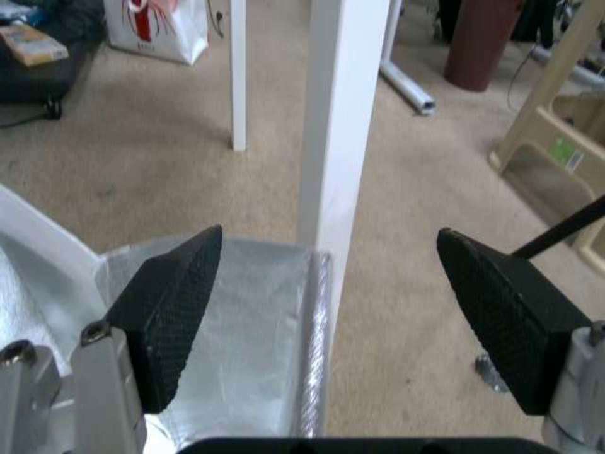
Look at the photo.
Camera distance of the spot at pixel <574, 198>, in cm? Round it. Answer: 78
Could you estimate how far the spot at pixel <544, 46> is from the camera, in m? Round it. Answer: 1.81
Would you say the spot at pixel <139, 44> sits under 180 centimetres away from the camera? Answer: yes
